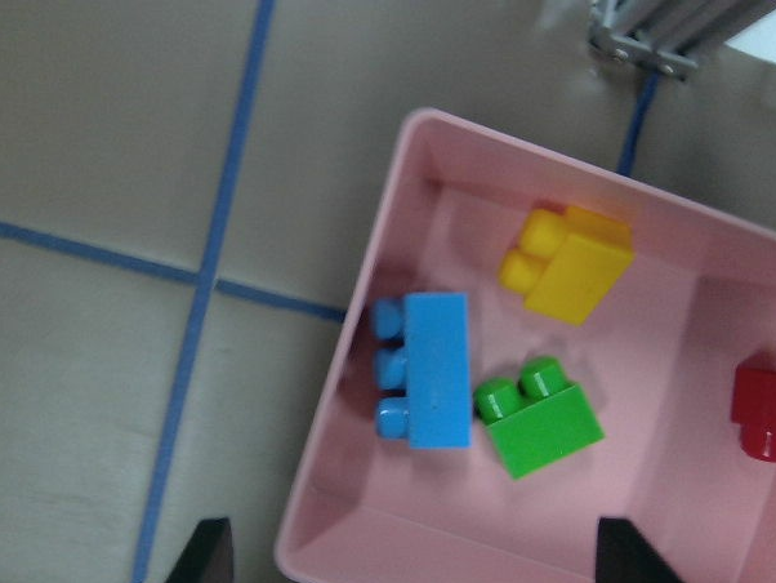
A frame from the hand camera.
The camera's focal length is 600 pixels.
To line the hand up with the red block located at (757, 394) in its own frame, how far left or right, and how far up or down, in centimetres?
right: 24.8 centimetres and down: 2.4 centimetres

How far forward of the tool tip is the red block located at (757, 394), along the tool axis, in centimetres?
24.0 centimetres

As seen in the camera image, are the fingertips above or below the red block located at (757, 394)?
below

